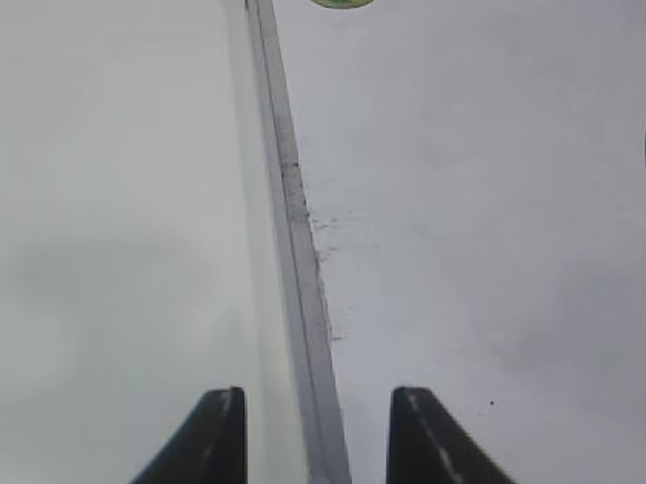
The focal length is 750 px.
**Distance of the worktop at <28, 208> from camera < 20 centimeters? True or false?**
False.

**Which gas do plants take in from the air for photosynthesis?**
Carbon dioxide

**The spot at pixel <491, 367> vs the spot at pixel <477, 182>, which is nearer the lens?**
The spot at pixel <491, 367>.

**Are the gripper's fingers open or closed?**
The fingers are open, with a gap between them.

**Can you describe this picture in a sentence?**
Two dark gripper fingers reach in over pale, mostly bare surfaces divided by a scuffed grey strip, with part of a greenish object showing at the top edge.

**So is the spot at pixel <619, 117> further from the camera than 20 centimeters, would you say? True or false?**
True.

